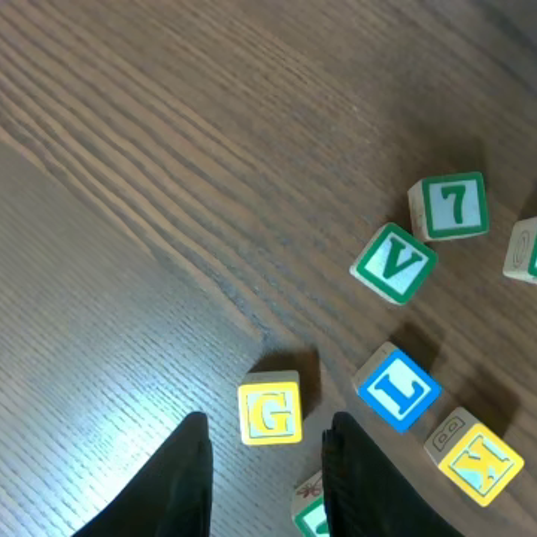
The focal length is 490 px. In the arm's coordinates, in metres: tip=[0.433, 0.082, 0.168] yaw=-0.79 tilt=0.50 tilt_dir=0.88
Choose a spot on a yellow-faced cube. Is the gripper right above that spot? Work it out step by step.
Yellow-faced cube: pixel (267, 393)
Going straight down, the gripper lands at: (277, 343)
Error right in the picture ~ -0.004 m
Error up in the picture ~ -0.021 m
Picture right, in the arm's axes = (cos(yaw), sin(yaw)) = (cos(-0.79), sin(-0.79)) = (0.704, -0.710)
Picture up, in the arm's axes = (-sin(yaw), cos(yaw)) = (0.710, 0.704)
Move = error right * picture right + error up * picture up = -0.004 * (0.704, -0.710) + (-0.021) * (0.710, 0.704) = (-0.018, -0.012) m
Target = tip + move = (0.433, 0.082) + (-0.018, -0.012) = (0.415, 0.070) m
Distance to move = sqrt((-0.018)**2 + (-0.012)**2) = 0.022 m
Lined up (within 0.02 m)? 0.022 >= 0.02, so no
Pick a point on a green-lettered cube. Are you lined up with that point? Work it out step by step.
Green-lettered cube: pixel (394, 266)
Going straight down, the gripper lands at: (277, 343)
Error right in the picture ~ 0.058 m
Error up in the picture ~ 0.041 m
Picture right, in the arm's axes = (cos(yaw), sin(yaw)) = (cos(-0.79), sin(-0.79)) = (0.704, -0.710)
Picture up, in the arm's axes = (-sin(yaw), cos(yaw)) = (0.710, 0.704)
Move = error right * picture right + error up * picture up = 0.058 * (0.704, -0.710) + 0.041 * (0.710, 0.704) = (0.070, -0.012) m
Target = tip + move = (0.433, 0.082) + (0.070, -0.012) = (0.503, 0.070) m
Distance to move = sqrt(0.070**2 + (-0.012)**2) = 0.071 m
Lined up (within 0.02 m)? 0.071 >= 0.02, so no
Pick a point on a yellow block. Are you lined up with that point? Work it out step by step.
Yellow block: pixel (484, 463)
Going straight down, the gripper lands at: (277, 343)
Error right in the picture ~ 0.100 m
Error up in the picture ~ -0.053 m
Picture right, in the arm's axes = (cos(yaw), sin(yaw)) = (cos(-0.79), sin(-0.79)) = (0.704, -0.710)
Picture up, in the arm's axes = (-sin(yaw), cos(yaw)) = (0.710, 0.704)
Move = error right * picture right + error up * picture up = 0.100 * (0.704, -0.710) + (-0.053) * (0.710, 0.704) = (0.033, -0.108) m
Target = tip + move = (0.433, 0.082) + (0.033, -0.108) = (0.466, -0.026) m
Distance to move = sqrt(0.033**2 + (-0.108)**2) = 0.113 m
Lined up (within 0.02 m)? 0.113 >= 0.02, so no
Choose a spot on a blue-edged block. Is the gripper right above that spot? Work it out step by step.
Blue-edged block: pixel (397, 388)
Going straight down, the gripper lands at: (277, 343)
Error right in the picture ~ 0.059 m
Error up in the picture ~ -0.018 m
Picture right, in the arm's axes = (cos(yaw), sin(yaw)) = (cos(-0.79), sin(-0.79)) = (0.704, -0.710)
Picture up, in the arm's axes = (-sin(yaw), cos(yaw)) = (0.710, 0.704)
Move = error right * picture right + error up * picture up = 0.059 * (0.704, -0.710) + (-0.018) * (0.710, 0.704) = (0.029, -0.055) m
Target = tip + move = (0.433, 0.082) + (0.029, -0.055) = (0.462, 0.027) m
Distance to move = sqrt(0.029**2 + (-0.055)**2) = 0.062 m
Lined up (within 0.02 m)? 0.062 >= 0.02, so no
